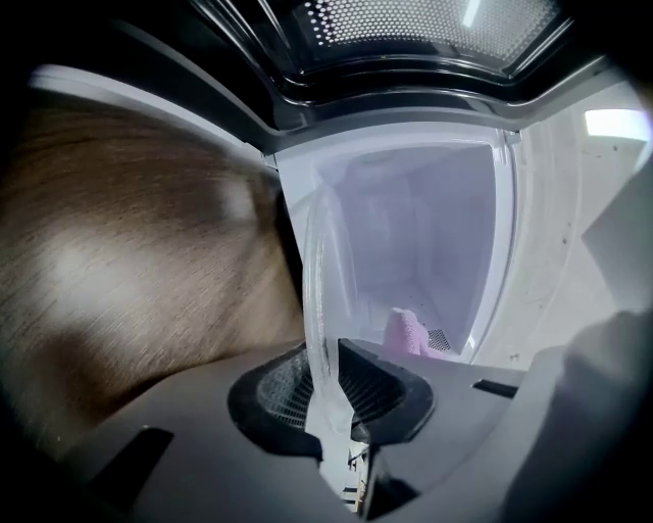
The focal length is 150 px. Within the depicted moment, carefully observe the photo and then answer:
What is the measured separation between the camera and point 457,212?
0.652 ft

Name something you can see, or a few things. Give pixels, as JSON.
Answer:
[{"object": "glass turntable plate", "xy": [317, 297]}]

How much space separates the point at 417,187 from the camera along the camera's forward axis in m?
0.29

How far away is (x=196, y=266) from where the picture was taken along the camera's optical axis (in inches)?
2.65

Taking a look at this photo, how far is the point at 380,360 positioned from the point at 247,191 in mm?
153

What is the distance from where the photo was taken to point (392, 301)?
1.119 feet

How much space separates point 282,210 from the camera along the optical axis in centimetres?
16.6

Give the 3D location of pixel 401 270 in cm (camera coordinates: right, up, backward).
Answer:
(20.7, -1.7, -40.1)

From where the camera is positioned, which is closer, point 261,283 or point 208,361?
point 208,361

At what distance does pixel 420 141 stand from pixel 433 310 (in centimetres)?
30.4

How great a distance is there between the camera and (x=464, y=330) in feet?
0.59

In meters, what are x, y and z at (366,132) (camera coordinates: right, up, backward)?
(0.032, 0.104, -0.098)

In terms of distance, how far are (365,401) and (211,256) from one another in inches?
4.98

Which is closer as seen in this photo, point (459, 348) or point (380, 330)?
point (459, 348)

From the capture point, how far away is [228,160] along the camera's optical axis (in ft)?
0.30

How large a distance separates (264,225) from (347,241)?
0.30 meters

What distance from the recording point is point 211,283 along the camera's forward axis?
0.08m

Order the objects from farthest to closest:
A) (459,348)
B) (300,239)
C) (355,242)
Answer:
(355,242), (459,348), (300,239)
